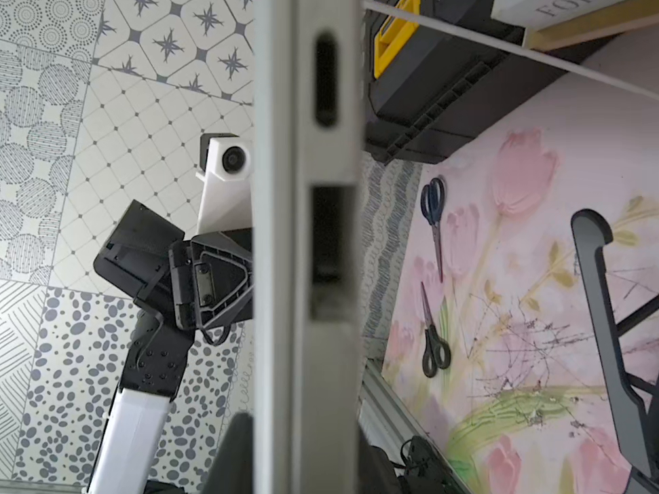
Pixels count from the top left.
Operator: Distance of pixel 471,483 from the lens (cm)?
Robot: About 62.6 centimeters.
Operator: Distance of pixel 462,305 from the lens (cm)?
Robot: About 68.3 centimeters.
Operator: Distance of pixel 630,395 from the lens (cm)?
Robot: About 37.8 centimeters.
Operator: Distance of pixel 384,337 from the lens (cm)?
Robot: About 93.7 centimeters.
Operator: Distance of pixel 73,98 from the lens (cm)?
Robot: About 68.6 centimeters.
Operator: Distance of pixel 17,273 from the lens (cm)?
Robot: About 71.8 centimeters.
